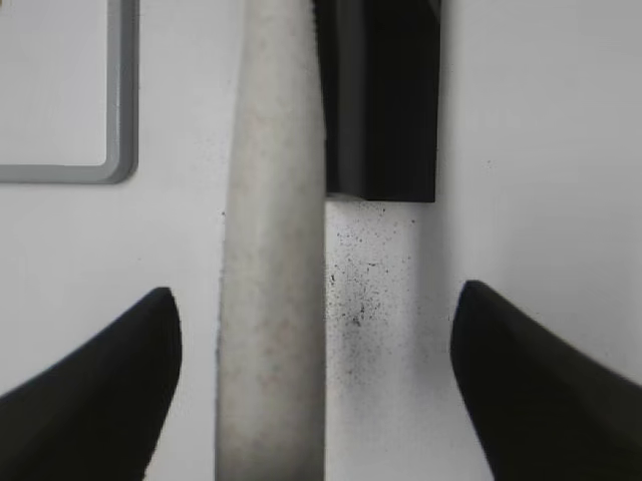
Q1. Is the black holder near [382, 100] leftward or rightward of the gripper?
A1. right

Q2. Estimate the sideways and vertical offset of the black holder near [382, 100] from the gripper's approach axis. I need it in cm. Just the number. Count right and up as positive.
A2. 3.0, 3.3

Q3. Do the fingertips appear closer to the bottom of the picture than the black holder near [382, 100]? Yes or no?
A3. yes

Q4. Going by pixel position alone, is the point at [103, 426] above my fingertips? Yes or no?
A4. no

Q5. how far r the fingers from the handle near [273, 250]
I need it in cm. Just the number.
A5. 4.6

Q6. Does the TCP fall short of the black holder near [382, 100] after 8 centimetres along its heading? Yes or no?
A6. yes

